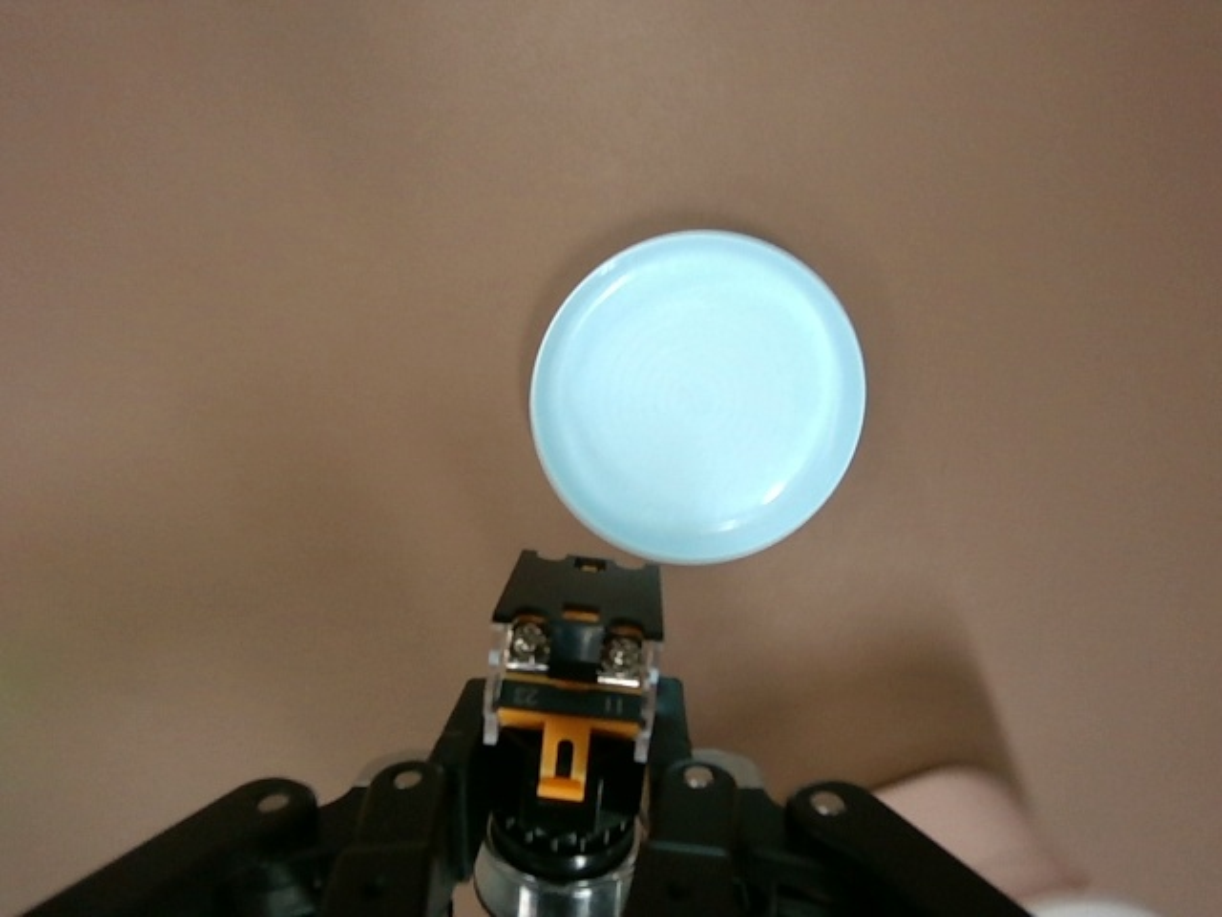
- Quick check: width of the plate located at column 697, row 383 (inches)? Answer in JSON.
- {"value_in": 7.3}
